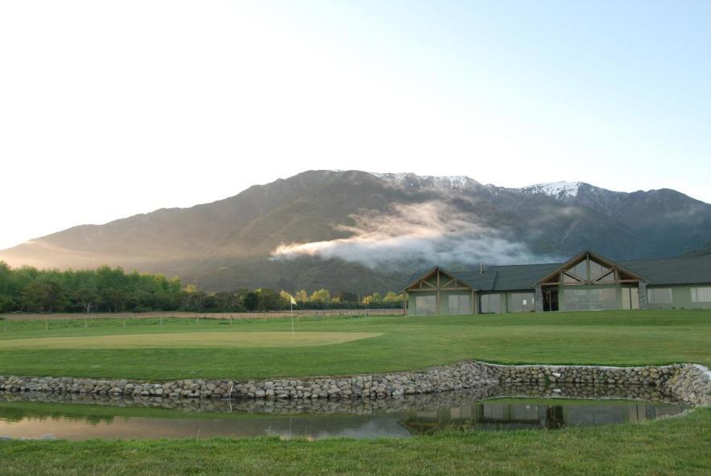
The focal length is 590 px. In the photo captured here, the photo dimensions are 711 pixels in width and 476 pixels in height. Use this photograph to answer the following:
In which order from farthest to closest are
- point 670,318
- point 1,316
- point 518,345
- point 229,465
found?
point 1,316, point 670,318, point 518,345, point 229,465

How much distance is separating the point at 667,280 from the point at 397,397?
42.4 meters

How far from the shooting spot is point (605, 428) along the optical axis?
10790 millimetres

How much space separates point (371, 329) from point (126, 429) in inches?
1108

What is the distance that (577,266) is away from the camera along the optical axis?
54.9 metres

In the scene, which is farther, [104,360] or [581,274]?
[581,274]

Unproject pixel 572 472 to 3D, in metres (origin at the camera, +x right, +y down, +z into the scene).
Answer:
(2.85, 3.07, 7.73)

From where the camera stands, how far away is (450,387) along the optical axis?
21.9 metres

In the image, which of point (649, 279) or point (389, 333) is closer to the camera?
point (389, 333)

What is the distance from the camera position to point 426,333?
36575 millimetres

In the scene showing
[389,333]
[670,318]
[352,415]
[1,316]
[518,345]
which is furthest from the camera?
[1,316]

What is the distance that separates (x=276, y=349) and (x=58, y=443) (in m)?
16.4

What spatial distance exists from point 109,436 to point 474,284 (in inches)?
1938

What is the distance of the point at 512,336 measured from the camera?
32.3 m

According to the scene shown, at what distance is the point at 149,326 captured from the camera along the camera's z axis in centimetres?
5925

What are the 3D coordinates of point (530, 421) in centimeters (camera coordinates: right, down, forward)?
(464, 487, 1566)

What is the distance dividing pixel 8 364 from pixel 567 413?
22831 mm

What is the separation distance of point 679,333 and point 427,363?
17.5 meters

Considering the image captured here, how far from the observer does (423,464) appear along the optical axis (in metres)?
8.31

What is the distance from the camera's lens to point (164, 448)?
9.78 m

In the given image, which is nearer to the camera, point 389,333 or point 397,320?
point 389,333

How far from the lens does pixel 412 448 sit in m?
9.43

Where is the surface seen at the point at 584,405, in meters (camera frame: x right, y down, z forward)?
(6.98, 5.09, 17.89)
